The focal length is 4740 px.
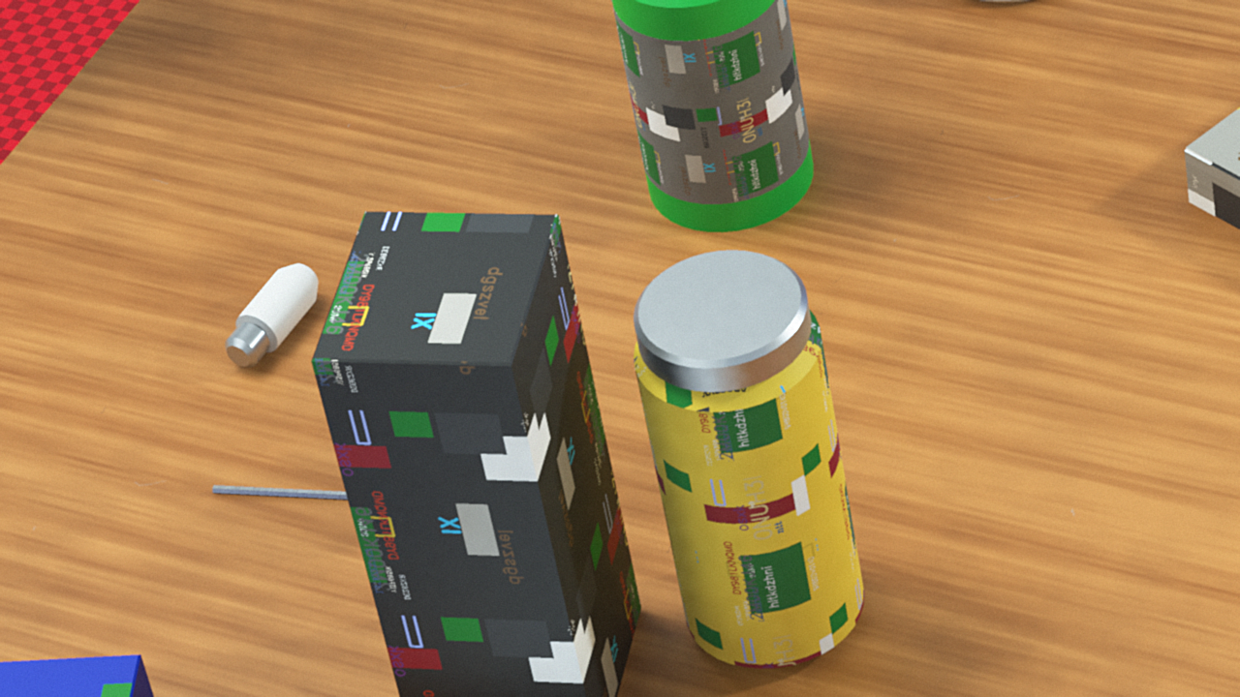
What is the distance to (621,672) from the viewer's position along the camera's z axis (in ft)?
5.64

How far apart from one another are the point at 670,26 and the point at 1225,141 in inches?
8.75

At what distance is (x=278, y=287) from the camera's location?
6.187 ft

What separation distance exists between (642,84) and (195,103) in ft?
0.80

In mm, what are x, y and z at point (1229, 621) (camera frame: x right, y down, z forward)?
(218, 98, 1698)

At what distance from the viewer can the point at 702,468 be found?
64.74 inches

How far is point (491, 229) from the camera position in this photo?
63.76 inches

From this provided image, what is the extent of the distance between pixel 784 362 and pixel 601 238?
0.30 m

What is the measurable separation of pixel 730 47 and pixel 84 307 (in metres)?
0.29

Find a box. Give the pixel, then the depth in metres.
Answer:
[478, 458], 1.600 metres

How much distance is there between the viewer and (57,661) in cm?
171.6

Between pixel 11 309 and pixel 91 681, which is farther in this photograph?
pixel 11 309

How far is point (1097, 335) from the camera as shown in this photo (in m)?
1.82

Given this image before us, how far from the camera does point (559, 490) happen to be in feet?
5.35

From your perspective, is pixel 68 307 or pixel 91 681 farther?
pixel 68 307

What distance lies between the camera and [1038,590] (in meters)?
1.72

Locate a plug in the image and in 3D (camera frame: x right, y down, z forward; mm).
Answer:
(272, 315), at (-138, -13, 1877)

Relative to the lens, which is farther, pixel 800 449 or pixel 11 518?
pixel 11 518

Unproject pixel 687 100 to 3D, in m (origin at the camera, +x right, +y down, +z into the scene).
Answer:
(0.026, -0.097, 1.856)
